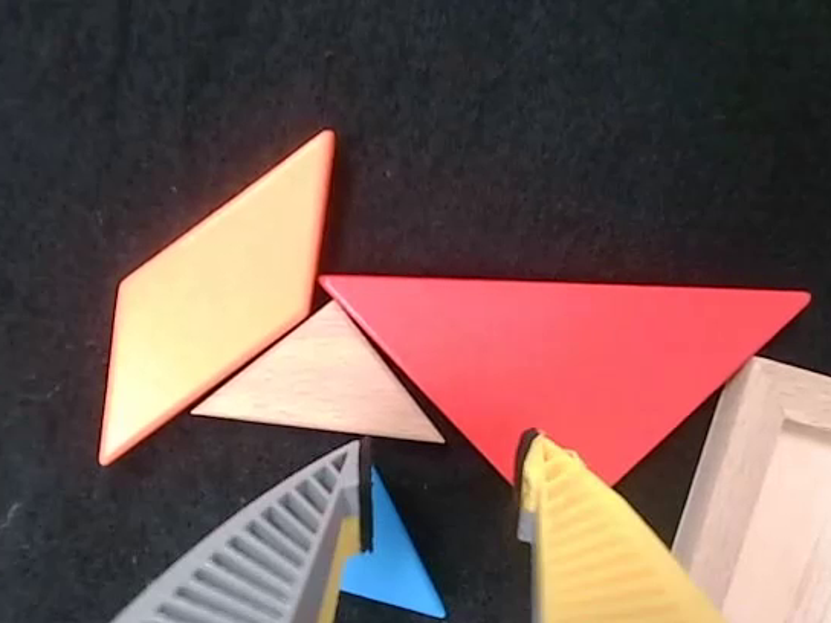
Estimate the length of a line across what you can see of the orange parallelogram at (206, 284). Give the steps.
Physical size: about 2.5 cm
Endpoints: (175, 241), (258, 353)
Size in pixels = sqrt((258 - 175)^2 + (353 - 241)^2) = 139 px
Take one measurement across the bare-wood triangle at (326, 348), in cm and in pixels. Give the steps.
Physical size: about 2.4 cm
Endpoints: (317, 428), (332, 300)
Size in pixels = sqrt((332 - 317)^2 + (428 - 300)^2) = 129 px
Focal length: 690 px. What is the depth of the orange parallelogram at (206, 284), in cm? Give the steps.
Distance from the camera = focal length * physical size / size in pixels = 690 * 2.5 / 139 = 12.4 cm
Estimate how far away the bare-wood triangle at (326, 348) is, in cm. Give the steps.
Distance from the camera = focal length * physical size / size in pixels = 690 * 2.4 / 129 = 12.8 cm
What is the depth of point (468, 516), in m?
0.14
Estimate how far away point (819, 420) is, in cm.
13.7
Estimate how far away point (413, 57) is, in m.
0.13
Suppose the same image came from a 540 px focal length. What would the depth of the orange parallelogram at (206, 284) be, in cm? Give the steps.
Distance from the camera = focal length * physical size / size in pixels = 540 * 2.5 / 139 = 9.7 cm
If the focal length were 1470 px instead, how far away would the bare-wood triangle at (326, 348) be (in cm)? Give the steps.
Distance from the camera = focal length * physical size / size in pixels = 1470 * 2.4 / 129 = 27.3 cm
